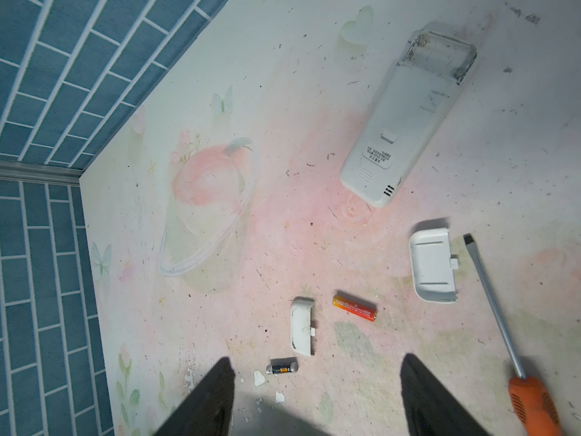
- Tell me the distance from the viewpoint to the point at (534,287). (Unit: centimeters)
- Approximately 15.8 cm.
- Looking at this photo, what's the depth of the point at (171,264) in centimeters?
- The point at (171,264) sits about 43.0 cm away.
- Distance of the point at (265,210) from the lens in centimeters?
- Looks like 30.8 cm.
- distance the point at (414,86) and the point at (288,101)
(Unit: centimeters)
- It's about 14.2 cm.
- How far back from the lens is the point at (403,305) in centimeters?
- Somewhere near 21.0 cm.
